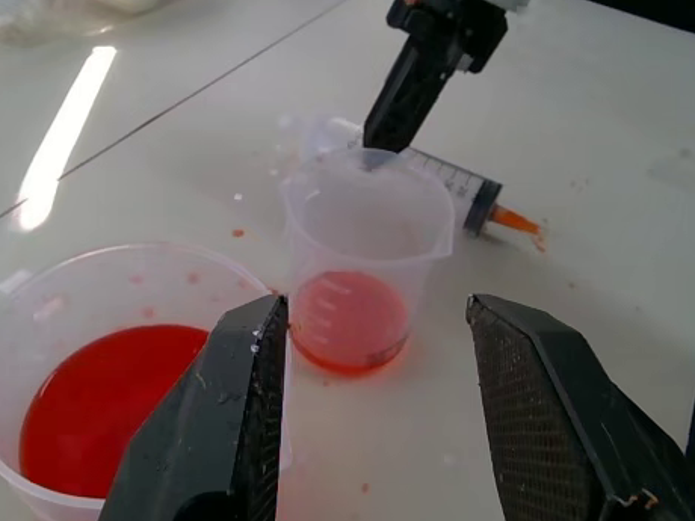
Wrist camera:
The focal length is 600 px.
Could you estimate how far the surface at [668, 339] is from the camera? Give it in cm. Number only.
34.9

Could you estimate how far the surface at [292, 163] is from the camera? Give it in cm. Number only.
41.1

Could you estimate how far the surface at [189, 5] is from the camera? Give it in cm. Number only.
55.6

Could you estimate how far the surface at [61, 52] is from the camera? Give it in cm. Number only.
47.2

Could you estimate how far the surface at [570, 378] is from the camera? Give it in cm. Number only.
7.2

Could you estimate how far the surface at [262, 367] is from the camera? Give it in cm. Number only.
7.6

